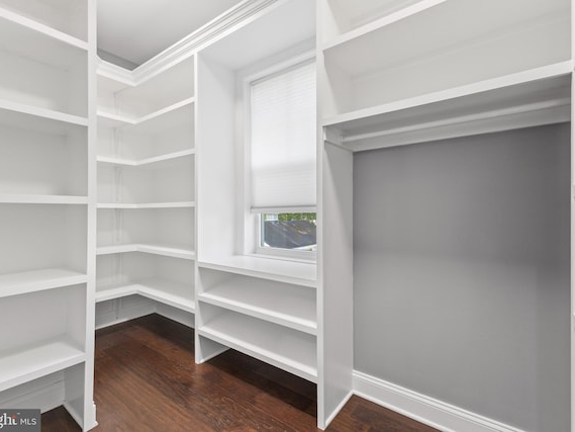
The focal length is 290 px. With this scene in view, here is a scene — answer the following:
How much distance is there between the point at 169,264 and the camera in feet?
10.2

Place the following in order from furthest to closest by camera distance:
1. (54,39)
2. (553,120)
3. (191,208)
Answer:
(191,208) > (54,39) > (553,120)

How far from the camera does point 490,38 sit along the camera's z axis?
4.56ft

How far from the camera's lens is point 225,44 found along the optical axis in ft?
6.96

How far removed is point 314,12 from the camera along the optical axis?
177 centimetres

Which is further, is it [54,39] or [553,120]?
[54,39]

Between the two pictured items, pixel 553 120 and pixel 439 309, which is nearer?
pixel 553 120

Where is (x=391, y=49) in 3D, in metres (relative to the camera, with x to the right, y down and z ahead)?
(0.54, -0.86, 1.51)

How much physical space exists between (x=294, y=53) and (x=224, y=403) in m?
2.41

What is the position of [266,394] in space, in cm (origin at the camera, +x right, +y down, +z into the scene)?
(-13, 112, 185)

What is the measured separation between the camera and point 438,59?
1.54m

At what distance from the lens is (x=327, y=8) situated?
1558 millimetres

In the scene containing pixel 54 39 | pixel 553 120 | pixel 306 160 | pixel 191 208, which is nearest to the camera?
pixel 553 120

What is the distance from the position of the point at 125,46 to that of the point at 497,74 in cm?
321

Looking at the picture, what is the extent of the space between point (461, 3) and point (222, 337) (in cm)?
227

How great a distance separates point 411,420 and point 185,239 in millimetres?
2310

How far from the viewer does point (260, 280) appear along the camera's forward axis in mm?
2451

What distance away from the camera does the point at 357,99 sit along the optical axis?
6.00 ft

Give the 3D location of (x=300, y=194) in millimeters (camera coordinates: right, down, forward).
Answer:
(101, -160, 2233)

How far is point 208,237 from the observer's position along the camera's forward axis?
2.36 m

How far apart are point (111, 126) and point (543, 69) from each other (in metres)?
3.28

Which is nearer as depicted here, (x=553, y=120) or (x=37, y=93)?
(x=553, y=120)

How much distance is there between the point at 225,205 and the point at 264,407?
4.87 ft
